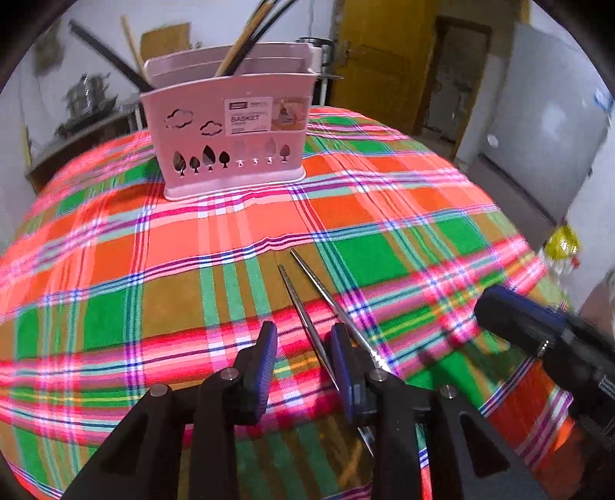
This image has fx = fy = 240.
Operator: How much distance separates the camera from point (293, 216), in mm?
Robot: 185
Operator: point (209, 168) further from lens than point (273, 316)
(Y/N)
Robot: Y
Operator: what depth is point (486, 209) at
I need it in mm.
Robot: 226
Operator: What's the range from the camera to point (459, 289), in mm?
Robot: 153
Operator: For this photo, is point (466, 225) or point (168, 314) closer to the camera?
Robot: point (168, 314)
